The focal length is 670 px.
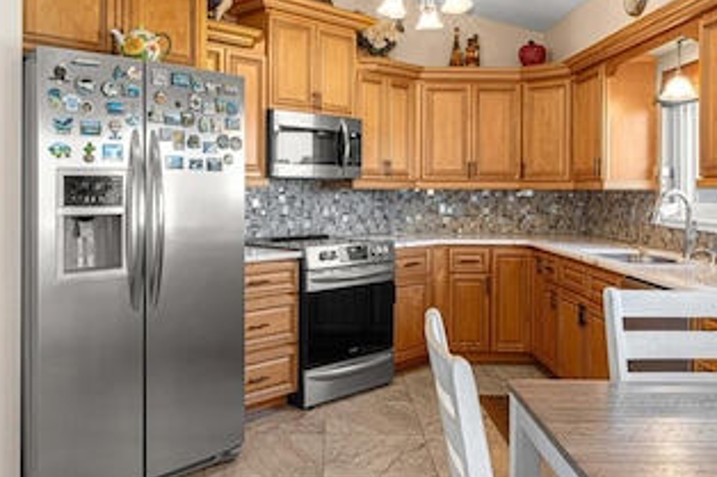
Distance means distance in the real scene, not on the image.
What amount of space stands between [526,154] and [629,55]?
1.19m

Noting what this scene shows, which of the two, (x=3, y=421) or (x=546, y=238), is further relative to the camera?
(x=546, y=238)

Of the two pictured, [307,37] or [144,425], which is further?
[307,37]

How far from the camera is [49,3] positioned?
2.70m

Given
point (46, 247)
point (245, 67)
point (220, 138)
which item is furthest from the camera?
point (245, 67)

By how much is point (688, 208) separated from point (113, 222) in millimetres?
2932

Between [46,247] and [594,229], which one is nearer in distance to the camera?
[46,247]

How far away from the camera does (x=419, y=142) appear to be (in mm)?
4979

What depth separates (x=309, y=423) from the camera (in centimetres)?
375

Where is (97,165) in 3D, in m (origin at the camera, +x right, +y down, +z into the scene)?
(-1.01, -0.29, 2.57)

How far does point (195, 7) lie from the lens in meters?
3.27

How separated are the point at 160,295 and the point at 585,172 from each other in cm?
302

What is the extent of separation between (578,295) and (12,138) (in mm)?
3037

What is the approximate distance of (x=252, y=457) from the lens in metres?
3.29

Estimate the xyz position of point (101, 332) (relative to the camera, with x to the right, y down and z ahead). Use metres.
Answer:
(-1.00, 0.35, 2.66)

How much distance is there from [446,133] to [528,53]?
3.00 feet

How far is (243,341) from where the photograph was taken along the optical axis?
3241 millimetres

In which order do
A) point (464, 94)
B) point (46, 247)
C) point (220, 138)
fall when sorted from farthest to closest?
point (464, 94) → point (220, 138) → point (46, 247)

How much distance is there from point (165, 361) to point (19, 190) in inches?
36.1

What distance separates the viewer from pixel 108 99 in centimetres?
258

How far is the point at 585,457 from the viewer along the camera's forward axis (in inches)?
48.4

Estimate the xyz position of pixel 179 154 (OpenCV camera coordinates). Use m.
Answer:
(-0.76, -0.37, 2.84)

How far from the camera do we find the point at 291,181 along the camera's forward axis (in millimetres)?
4755
